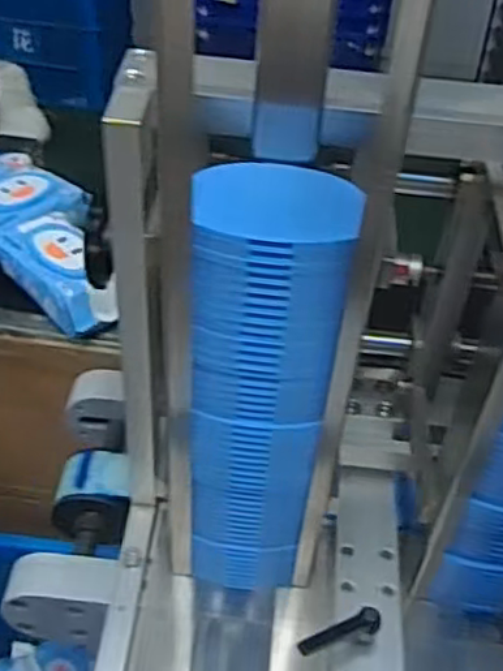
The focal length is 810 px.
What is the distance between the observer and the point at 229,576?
65.0 cm

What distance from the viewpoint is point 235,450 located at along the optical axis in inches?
21.63

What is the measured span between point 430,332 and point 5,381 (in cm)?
61.6

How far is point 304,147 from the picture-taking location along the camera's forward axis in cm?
46.7

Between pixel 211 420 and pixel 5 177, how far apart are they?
2.285 feet

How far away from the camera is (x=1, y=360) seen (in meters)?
1.04

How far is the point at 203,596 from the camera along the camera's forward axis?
656mm

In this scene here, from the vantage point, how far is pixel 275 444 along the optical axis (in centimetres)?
54.4

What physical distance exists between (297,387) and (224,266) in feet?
0.34

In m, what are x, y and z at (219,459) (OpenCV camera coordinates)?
(-0.022, 0.085, 0.556)

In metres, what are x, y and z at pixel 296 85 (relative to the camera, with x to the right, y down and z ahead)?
(0.024, -0.134, 0.443)

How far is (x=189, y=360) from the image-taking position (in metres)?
0.50

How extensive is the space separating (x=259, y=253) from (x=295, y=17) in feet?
0.39

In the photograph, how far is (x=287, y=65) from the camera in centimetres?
43.5

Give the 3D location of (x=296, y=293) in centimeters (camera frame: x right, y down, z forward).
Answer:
(2.5, -2.3, 45.3)

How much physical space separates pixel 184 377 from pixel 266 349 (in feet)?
0.20

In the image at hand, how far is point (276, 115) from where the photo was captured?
45.9 centimetres
